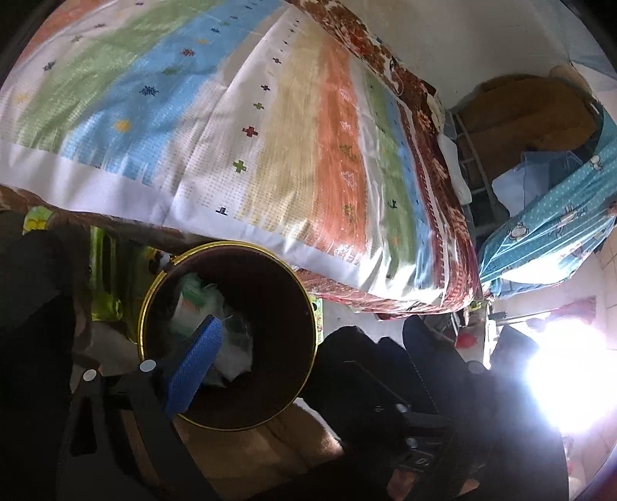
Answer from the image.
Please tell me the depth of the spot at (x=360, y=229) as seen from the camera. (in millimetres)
382 millimetres
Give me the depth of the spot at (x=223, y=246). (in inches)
10.5 inches
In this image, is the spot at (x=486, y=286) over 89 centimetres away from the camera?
yep
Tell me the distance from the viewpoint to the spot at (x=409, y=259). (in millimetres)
485 millimetres
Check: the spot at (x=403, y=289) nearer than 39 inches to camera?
yep
